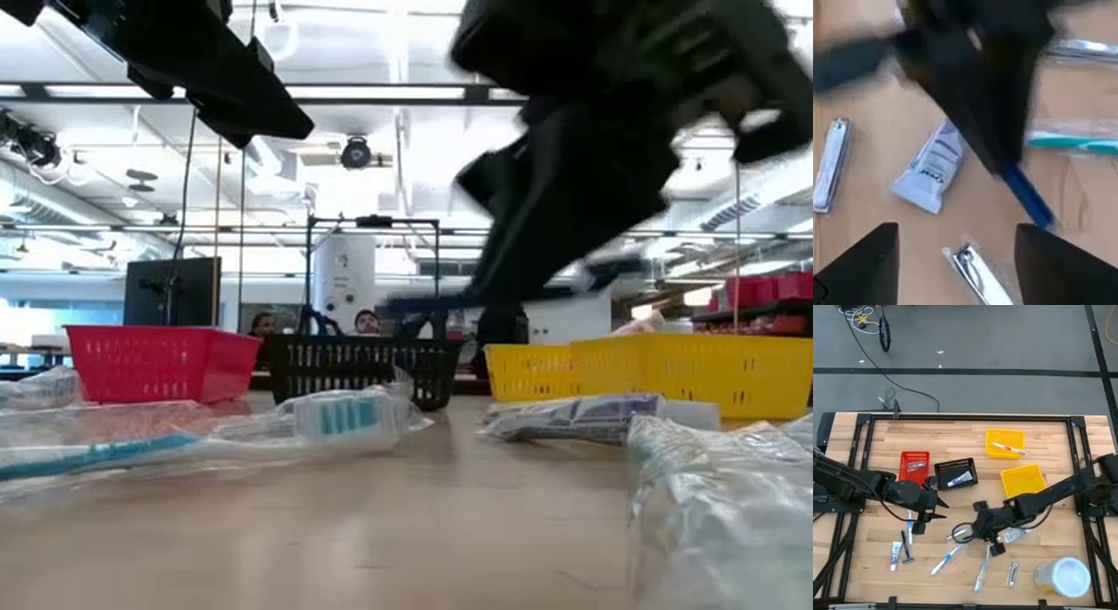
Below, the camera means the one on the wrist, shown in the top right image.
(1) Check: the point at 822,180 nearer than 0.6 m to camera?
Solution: yes
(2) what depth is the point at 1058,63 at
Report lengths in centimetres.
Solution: around 39.1 cm
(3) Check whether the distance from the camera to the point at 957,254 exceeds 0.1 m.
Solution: yes
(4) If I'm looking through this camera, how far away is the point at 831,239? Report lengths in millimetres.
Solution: around 274 mm
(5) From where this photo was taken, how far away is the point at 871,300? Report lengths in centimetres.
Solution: around 7.2 cm
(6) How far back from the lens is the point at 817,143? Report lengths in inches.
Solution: around 12.6 in
